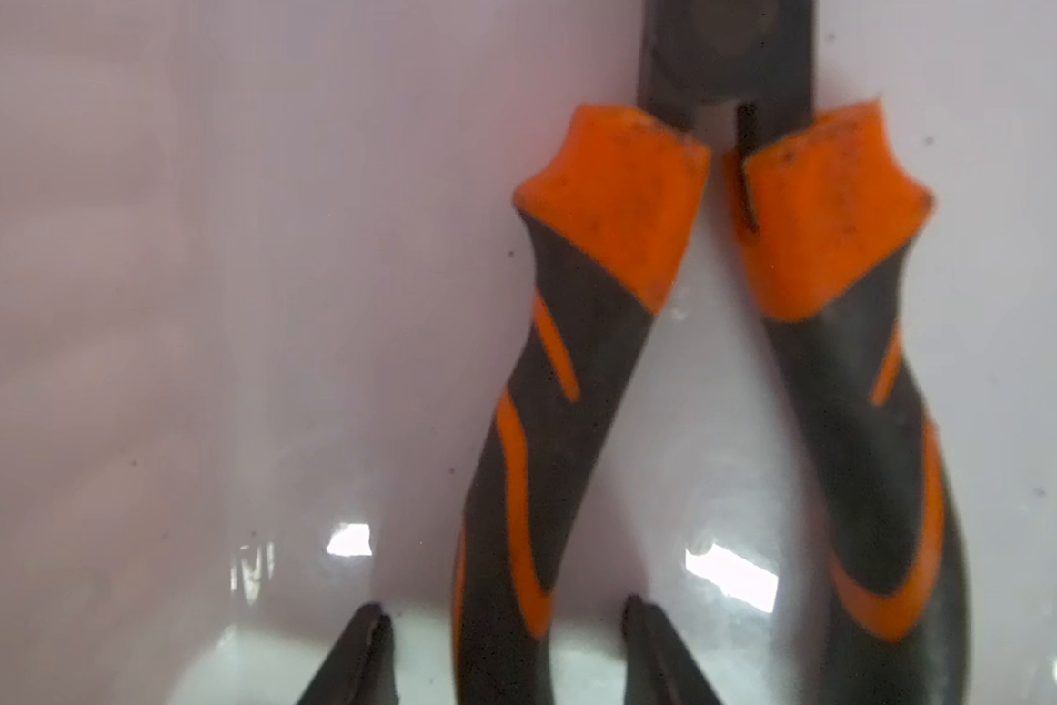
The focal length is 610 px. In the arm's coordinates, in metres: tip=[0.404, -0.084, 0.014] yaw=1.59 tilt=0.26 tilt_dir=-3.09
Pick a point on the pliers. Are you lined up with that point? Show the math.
Pliers: at (830, 206)
Spot straight below the gripper: (527, 624)
Offset right in the image ≈ 0.032 m
Offset up in the image ≈ 0.062 m
Image right, in the arm's axes = (cos(yaw), sin(yaw)) = (cos(1.59), sin(1.59)) = (-0.019, 1.000)
Image up, in the arm's axes = (-sin(yaw), cos(yaw)) = (-1.000, -0.019)
Move = offset right × image right + offset up × image up = 0.032 × (-0.019, 1.000) + 0.062 × (-1.000, -0.019) = (-0.063, 0.031) m
New position = tip + move = (0.404, -0.084) + (-0.063, 0.031) = (0.341, -0.053) m
Length of the move = √((-0.063)² + 0.031²) = 0.070 m
Lined up (within 0.02 m)? 0.070 ≥ 0.02, so no
